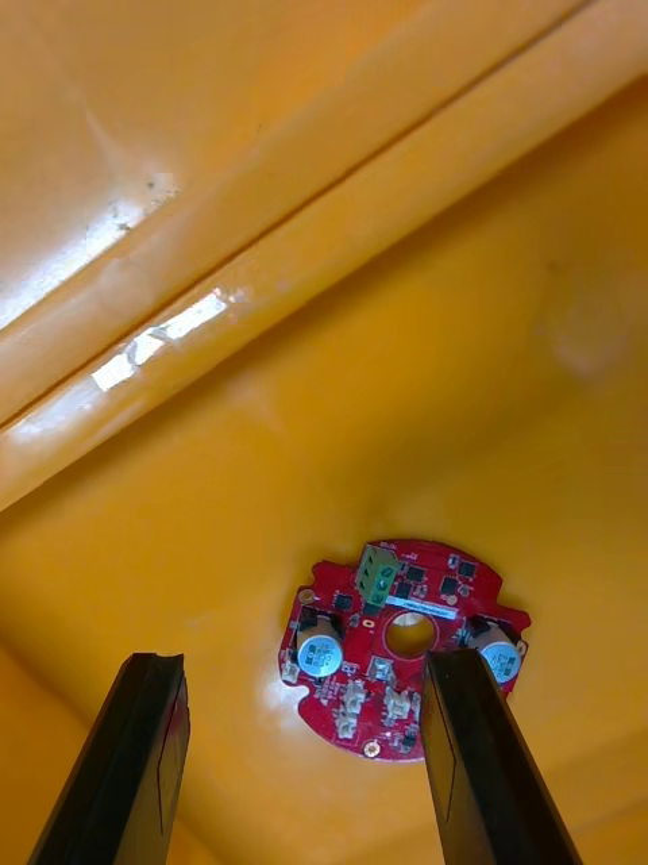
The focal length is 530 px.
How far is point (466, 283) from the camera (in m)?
0.169
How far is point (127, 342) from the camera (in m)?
0.110
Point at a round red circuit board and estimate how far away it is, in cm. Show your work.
Location: (397, 668)
Edge pixels: (300, 714), (492, 569)
Apparent size = sqrt((492 - 300)^2 + (714 - 569)^2) = 241 px
Physical size: about 9.2 cm
Depth = focal length * physical size / apparent size = 530 * 9.2 / 241 = 20.2 cm
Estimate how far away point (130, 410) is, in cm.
11.5
